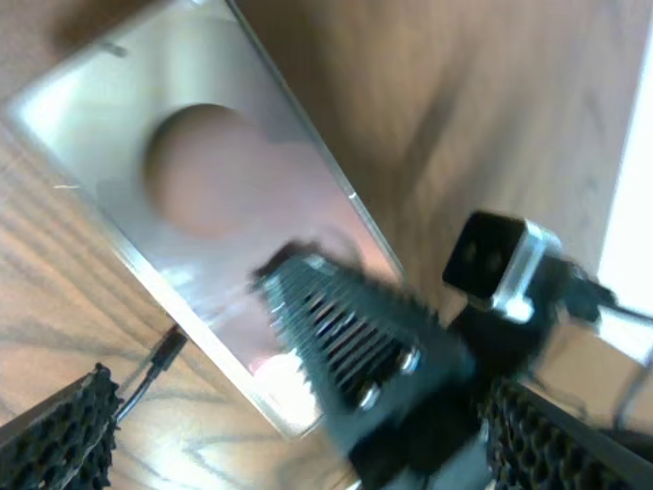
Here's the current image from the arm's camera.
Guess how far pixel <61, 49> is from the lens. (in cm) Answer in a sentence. The range from the camera to pixel <61, 49> is 16.2 cm.
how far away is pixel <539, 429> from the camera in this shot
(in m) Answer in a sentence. From where the picture was taken, pixel <539, 429> is about 0.076 m away.
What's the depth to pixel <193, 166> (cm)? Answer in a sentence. Along the camera's viewing axis, pixel <193, 166> is 21.9 cm out.
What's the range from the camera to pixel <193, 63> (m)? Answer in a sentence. The camera is separated from pixel <193, 63> by 0.193 m.
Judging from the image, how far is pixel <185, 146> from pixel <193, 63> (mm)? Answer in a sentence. distance from pixel <185, 146> to pixel <193, 63> is roughly 38 mm
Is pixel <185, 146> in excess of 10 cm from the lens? Yes
